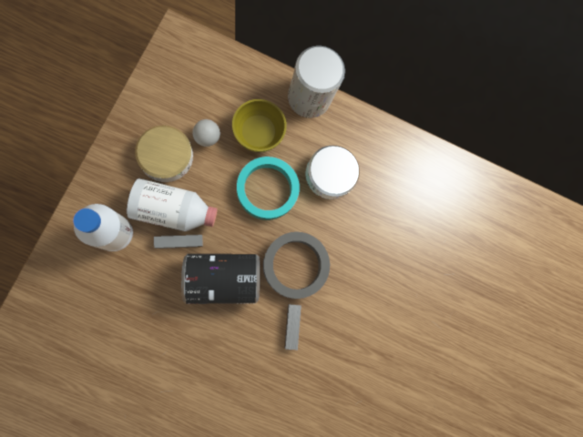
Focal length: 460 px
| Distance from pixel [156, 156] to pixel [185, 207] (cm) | 10.0 cm |
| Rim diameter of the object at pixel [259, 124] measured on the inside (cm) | 8.0 cm |
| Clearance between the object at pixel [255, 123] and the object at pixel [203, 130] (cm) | 2.2 cm |
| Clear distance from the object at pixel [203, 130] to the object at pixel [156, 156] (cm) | 1.0 cm |
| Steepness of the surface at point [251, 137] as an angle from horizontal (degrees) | 1 degree |
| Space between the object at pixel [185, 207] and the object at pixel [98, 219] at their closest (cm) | 0.6 cm |
